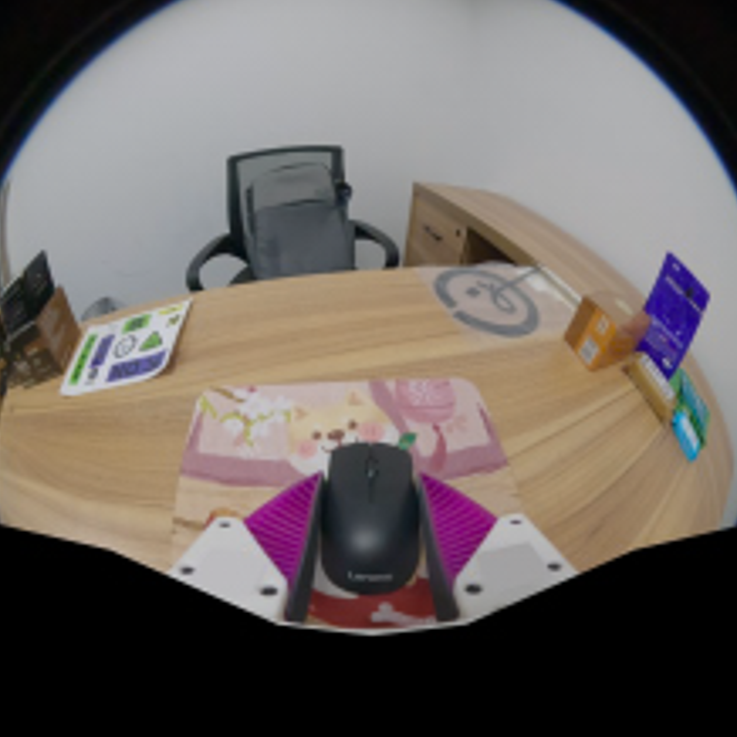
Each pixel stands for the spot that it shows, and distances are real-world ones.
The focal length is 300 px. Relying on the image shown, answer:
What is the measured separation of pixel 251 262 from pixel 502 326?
758 mm

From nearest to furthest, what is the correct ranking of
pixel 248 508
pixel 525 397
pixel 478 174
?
pixel 248 508, pixel 525 397, pixel 478 174

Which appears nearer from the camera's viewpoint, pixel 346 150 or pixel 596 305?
pixel 596 305

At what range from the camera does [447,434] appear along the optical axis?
22.7 cm

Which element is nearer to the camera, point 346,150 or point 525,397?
point 525,397

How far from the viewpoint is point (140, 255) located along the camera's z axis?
3.620 ft

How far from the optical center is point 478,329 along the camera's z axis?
33.1 cm

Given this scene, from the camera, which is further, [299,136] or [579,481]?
[299,136]

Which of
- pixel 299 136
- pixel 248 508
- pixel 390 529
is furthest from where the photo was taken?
pixel 299 136

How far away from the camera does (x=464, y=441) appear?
0.732ft

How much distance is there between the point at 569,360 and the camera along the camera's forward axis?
0.311m

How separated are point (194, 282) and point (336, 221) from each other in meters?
0.461

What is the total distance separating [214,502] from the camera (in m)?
0.170

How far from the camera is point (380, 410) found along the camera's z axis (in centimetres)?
23.9

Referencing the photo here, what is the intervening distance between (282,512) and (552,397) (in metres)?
0.278

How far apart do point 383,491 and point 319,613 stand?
9.2cm

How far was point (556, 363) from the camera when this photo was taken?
30.4cm

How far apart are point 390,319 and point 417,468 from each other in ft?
0.586

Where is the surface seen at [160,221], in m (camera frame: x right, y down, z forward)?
(-1.031, -0.723, 1.039)

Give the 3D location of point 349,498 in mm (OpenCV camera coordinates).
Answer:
(-10, 67, 143)

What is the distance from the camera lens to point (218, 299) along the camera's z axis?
33.7cm

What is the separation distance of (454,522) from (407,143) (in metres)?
1.527

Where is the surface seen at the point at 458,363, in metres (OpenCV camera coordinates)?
(0.090, -0.005, 0.287)
